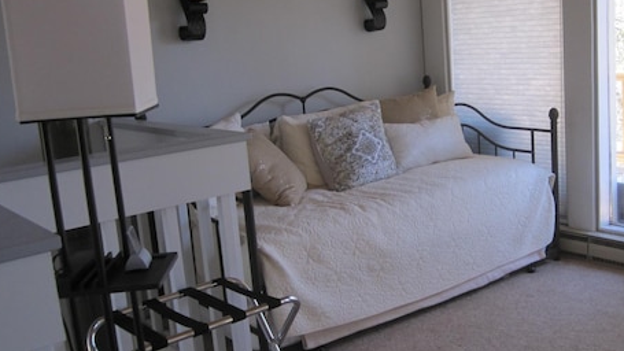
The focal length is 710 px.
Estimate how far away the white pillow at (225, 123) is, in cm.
340.0
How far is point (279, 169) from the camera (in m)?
3.24
